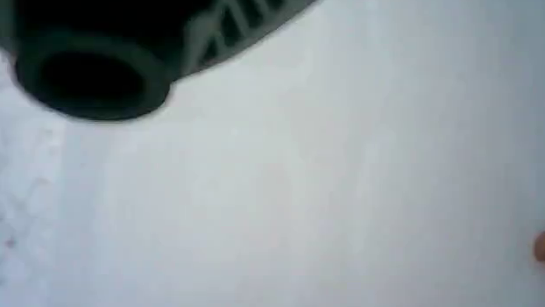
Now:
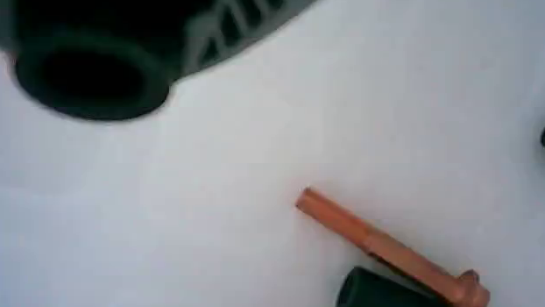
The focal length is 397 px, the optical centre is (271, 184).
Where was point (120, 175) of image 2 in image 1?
out of view
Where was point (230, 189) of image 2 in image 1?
[119, 160]
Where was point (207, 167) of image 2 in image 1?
[82, 139]
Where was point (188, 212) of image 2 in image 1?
[77, 199]
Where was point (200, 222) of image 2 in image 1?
[94, 208]
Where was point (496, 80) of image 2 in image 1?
out of view
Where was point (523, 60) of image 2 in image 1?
out of view
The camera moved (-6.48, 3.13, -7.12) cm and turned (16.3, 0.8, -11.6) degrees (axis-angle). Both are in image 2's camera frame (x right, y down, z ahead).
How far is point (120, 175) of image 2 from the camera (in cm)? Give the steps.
Match in image 1: out of view, so can't triangulate
Estimated depth ≈ 30.5 cm
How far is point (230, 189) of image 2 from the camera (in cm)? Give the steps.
Match in image 1: (119, 160)
Lens distortion: small
Without the rotation = (119, 160) rotated by (-16.3, -0.8, 11.6) degrees = (107, 242)
Disparity in x = 107 − 230 = -123 px
Pixels from centre = 107 − 271 = -164 px
Depth = (focal length × move right − pixels from centre × move ahead) ÷ disparity = (397 × (-6.48) − (-164) × (-7.12)) ÷ (-123) = (-2572.56 − 1167.68) ÷ (-123) = -3740.24 ÷ (-123) = 30.4 cm
